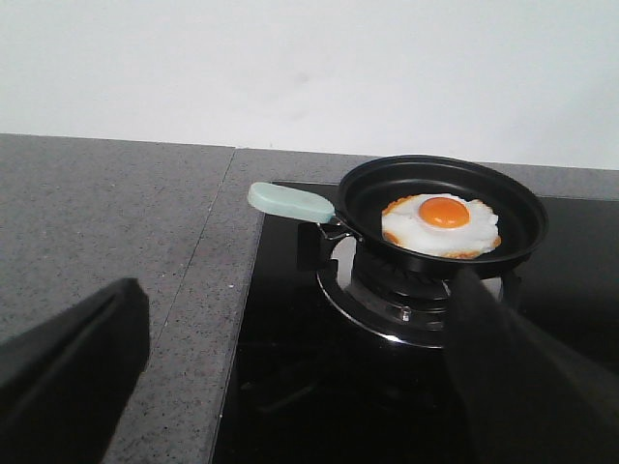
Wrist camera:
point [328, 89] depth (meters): 0.620
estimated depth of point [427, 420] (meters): 0.314
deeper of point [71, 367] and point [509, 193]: point [509, 193]
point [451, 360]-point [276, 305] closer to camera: point [451, 360]
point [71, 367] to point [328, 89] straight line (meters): 0.577
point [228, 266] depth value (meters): 0.446
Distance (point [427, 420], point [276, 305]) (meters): 0.147
